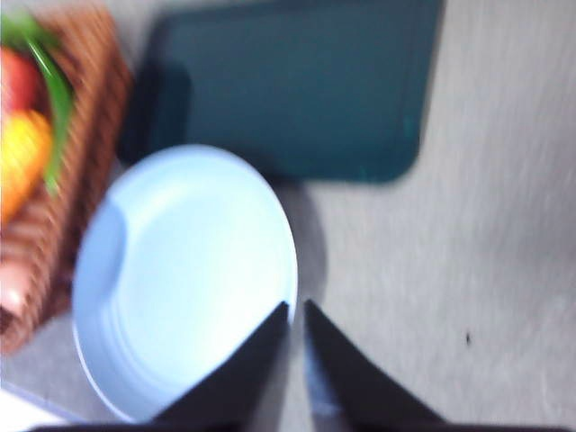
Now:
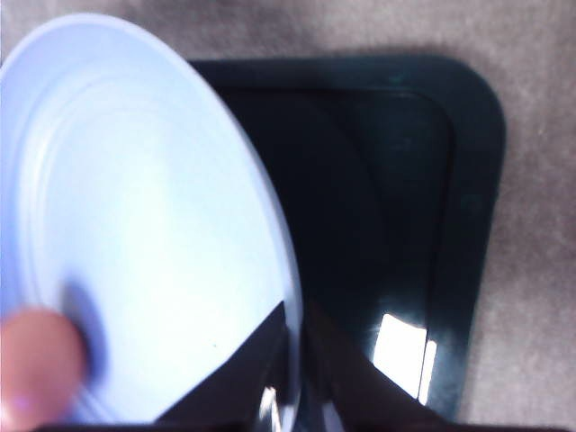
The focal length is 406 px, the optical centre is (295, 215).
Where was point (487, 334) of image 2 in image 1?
[438, 68]
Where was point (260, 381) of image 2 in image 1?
on the gripper
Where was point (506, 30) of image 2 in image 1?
out of view
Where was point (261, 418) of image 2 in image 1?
on the gripper
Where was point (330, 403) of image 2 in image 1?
on the gripper
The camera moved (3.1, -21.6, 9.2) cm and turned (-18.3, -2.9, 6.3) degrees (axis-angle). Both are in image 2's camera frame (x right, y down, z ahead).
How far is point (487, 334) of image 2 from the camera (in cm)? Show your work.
In image 1: (438, 68)
Lens distortion: small
Without the rotation = (438, 68) rotated by (18.3, 2.9, -6.3) degrees = (465, -131)
Parallax in y = -131 − 334 = -465 px
Pixels from centre = -131 − 215 = -346 px
Depth = (focal length × move down − pixels from centre × move ahead) ÷ parallax = (406 × (-21.6) − (-346) × 9.2) ÷ (-465) = (-8769.6 − (-3183.2)) ÷ (-465) = -5586.4 ÷ (-465) = 12.0 cm
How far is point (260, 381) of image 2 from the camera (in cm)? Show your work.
In image 1: it moves with the camera, so can't triangulate
Depth by eye ≈ 7.7 cm
